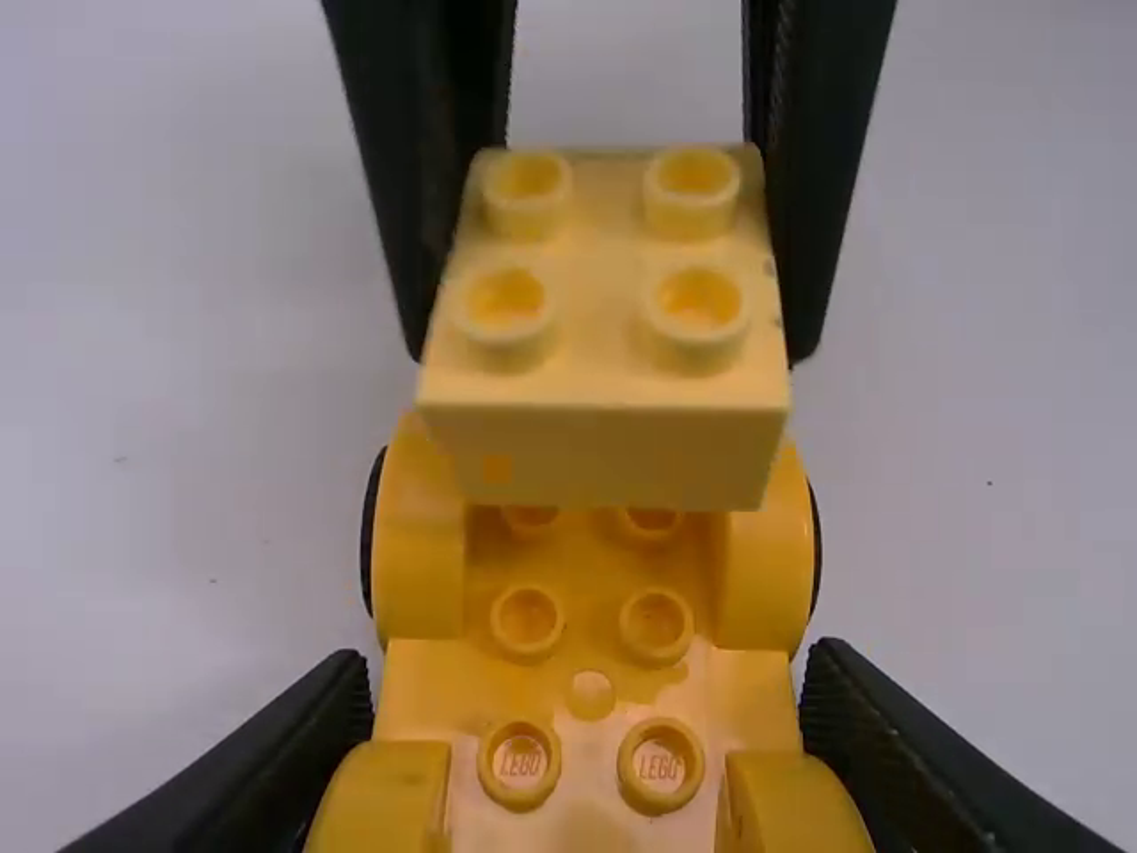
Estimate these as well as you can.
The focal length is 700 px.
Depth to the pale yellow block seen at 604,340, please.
The pale yellow block seen at 604,340 lies at roughly 6.3 cm from the camera.
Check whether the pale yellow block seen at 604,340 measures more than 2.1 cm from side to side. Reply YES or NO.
YES
